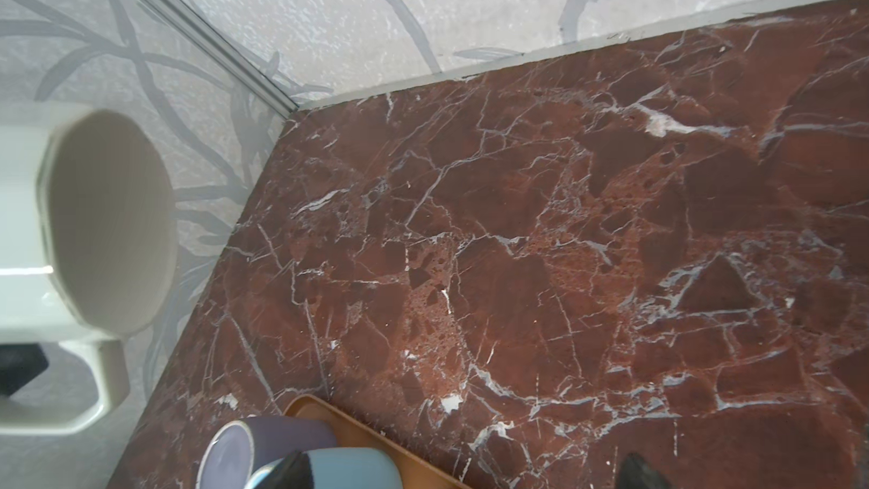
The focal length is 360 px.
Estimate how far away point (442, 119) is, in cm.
47.5
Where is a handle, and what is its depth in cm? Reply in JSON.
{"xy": [107, 371], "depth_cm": 14.8}
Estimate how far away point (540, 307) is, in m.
0.313
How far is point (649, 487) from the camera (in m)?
0.078
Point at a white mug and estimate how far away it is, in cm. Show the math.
Pixel: (64, 197)
Opposite edges: (66, 104), (66, 433)
Size in pixels = 433 - 104 = 329 px
Actual size: about 12.0 cm
Depth = focal length * actual size / size in pixels = 360 * 12.0 / 329 = 13.1 cm
